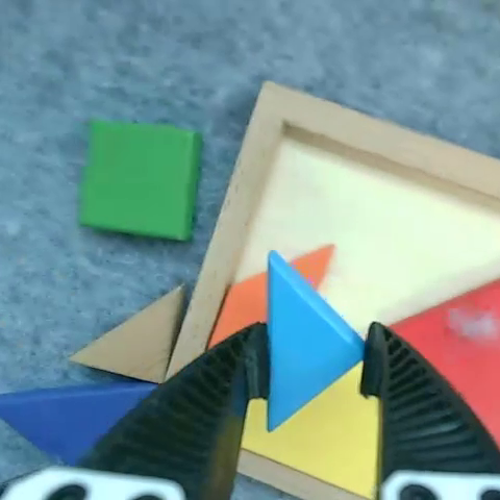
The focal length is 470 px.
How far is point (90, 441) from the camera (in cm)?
15.7
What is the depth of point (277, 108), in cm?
13.9
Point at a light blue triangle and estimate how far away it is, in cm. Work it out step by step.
Pixel: (302, 333)
Edge pixels: (268, 340), (361, 340)
Apparent size = 361 - 268 = 93 px
Real size ~ 2.2 cm
Depth = focal length * real size / apparent size = 470 * 2.2 / 93 = 11.1 cm
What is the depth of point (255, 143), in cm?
14.1
